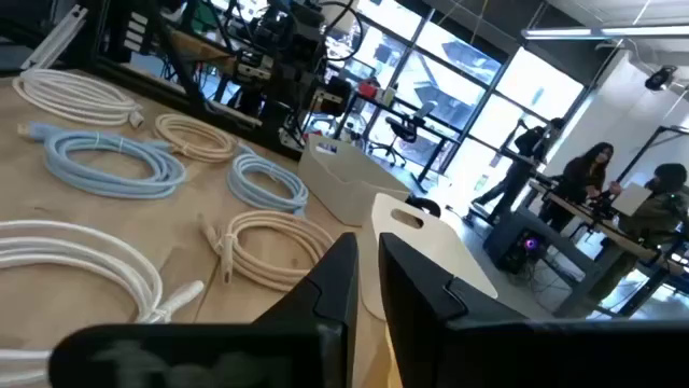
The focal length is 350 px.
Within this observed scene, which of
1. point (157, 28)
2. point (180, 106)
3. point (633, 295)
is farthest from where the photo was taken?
point (633, 295)

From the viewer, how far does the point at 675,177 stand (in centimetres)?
262.6

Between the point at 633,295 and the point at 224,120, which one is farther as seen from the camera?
the point at 633,295

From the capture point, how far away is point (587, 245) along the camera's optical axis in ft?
10.320

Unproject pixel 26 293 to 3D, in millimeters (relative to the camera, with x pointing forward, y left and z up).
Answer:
(235, 214, -68)

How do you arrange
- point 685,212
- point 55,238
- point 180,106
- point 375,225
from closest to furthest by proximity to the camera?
point 55,238
point 375,225
point 180,106
point 685,212

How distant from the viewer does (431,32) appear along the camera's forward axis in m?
4.097

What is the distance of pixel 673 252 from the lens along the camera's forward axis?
102.77 inches

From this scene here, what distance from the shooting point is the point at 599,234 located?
10.115 feet

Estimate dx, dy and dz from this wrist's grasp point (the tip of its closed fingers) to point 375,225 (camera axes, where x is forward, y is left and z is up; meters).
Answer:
(0.367, -0.033, -0.025)

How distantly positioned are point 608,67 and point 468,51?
157.6cm

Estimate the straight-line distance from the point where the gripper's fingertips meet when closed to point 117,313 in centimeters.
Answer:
23.6

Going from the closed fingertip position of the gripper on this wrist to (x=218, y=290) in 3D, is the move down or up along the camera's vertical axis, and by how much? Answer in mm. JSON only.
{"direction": "down", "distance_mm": 70}

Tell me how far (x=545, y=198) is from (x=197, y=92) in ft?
11.562

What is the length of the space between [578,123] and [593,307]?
2.116 meters

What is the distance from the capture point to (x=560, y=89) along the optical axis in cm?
417.8

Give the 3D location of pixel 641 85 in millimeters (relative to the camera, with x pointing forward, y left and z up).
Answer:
(3742, -3225, 1161)

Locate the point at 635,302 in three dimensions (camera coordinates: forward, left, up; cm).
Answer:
(300.0, -253.9, -94.4)

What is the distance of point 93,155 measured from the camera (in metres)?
0.416

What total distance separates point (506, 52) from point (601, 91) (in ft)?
3.737

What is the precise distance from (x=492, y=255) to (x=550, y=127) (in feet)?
5.435

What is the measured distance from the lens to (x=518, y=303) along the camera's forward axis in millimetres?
2899

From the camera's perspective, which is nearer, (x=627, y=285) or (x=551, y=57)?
(x=627, y=285)

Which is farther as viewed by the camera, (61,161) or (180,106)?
(180,106)

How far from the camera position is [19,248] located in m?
0.256

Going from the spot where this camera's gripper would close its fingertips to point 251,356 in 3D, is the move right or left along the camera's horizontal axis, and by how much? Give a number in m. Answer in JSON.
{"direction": "left", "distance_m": 0.019}

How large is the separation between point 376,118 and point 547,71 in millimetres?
2112
